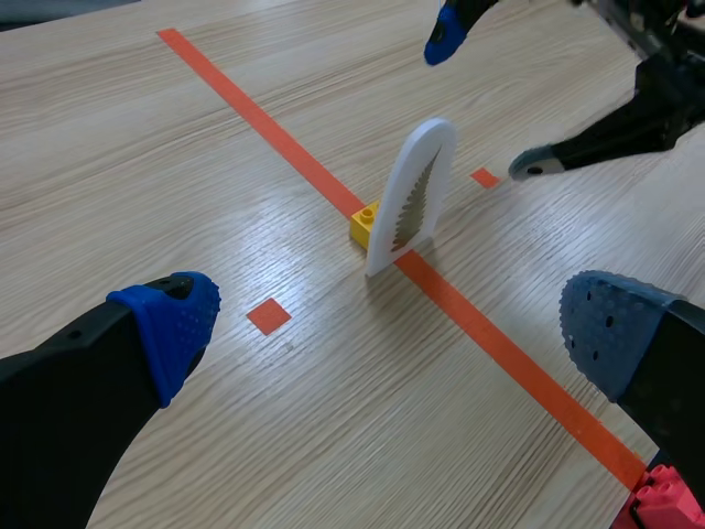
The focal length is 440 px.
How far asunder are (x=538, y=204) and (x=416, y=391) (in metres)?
0.195

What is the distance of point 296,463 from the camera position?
22.2 cm

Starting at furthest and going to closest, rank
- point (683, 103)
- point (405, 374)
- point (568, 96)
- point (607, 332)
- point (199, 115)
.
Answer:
point (568, 96) > point (199, 115) > point (405, 374) > point (683, 103) > point (607, 332)

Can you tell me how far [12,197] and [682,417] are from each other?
14.66 inches

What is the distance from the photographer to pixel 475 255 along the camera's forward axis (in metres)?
0.313

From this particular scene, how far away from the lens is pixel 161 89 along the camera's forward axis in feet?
1.229

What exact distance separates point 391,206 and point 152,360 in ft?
0.599

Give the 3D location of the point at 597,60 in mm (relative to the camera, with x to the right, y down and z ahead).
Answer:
(279, -248, 496)

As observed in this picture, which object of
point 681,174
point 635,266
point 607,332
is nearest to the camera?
point 607,332

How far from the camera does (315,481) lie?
0.218m

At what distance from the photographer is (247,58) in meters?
0.416

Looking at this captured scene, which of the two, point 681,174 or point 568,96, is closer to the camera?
point 681,174

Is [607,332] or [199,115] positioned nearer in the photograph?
[607,332]

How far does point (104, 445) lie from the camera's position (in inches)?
2.90

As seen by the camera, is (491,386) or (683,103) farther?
(491,386)

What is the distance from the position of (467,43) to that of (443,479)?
0.454 metres

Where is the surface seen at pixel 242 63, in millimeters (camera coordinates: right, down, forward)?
(-108, -200, 410)

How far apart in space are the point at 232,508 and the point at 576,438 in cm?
19.1

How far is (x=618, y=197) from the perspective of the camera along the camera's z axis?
36.7cm

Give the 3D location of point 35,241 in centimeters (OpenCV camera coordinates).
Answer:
(-20.6, -2.0, 27.5)

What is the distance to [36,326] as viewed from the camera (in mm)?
245

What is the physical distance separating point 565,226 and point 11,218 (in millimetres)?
397

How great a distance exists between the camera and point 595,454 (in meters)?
0.242
